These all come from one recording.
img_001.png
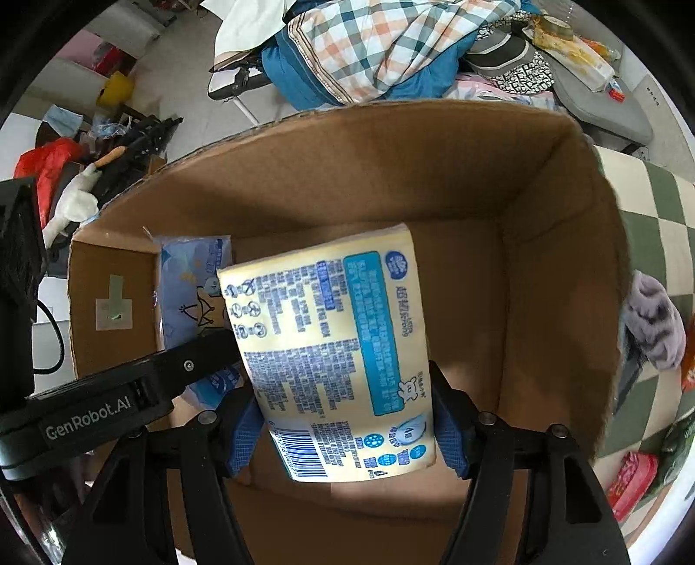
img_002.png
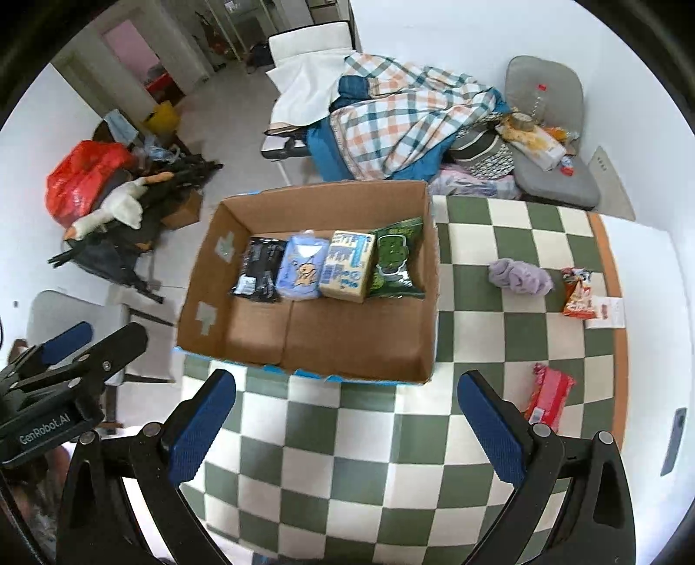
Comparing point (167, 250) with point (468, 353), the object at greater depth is point (167, 250).
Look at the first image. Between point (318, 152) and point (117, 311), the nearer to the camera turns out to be point (318, 152).
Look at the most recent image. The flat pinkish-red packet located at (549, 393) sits 10.6 inches from the camera.
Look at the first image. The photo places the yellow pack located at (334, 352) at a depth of 3.2 inches.
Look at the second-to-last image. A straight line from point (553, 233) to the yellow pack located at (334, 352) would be 3.9 inches long.
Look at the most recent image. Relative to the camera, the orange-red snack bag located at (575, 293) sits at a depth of 11.3 inches.
